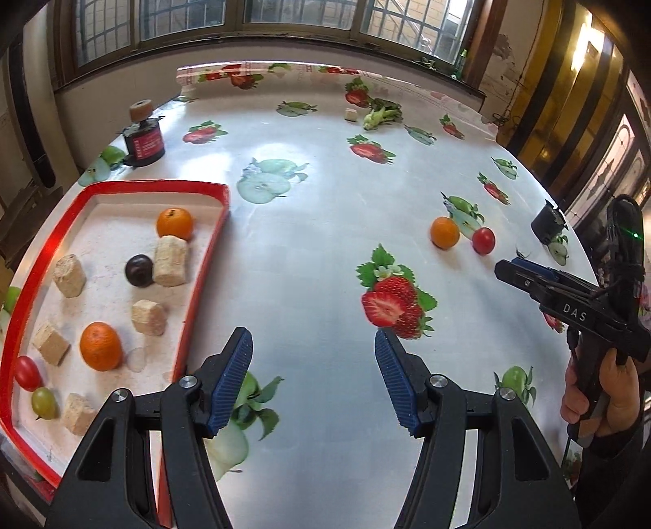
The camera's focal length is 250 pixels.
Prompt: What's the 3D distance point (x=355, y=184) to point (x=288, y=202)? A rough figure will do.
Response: 4 inches

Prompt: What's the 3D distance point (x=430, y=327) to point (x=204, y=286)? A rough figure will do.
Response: 8 inches

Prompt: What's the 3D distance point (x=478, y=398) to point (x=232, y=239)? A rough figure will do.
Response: 9 inches

